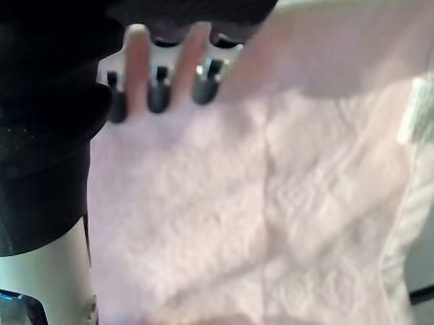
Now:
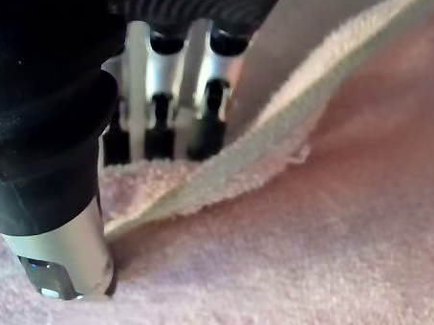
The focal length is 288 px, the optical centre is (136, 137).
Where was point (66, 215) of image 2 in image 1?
on the gripper
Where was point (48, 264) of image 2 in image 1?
on the gripper
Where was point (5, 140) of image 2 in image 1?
on the gripper
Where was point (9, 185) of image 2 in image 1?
on the gripper
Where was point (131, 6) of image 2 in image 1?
on the gripper
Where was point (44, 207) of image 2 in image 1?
on the gripper
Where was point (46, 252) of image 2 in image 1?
on the gripper
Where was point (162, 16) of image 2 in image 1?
on the gripper
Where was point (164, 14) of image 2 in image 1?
on the gripper
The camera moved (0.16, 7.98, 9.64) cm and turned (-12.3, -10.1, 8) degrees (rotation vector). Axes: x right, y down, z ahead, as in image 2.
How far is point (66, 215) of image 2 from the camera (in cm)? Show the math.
Same point in image 1: it moves with the camera, so can't triangulate
Estimated depth ≈ 6.6 cm
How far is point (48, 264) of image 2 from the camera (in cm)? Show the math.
Same point in image 1: it moves with the camera, so can't triangulate
Estimated depth ≈ 7.3 cm
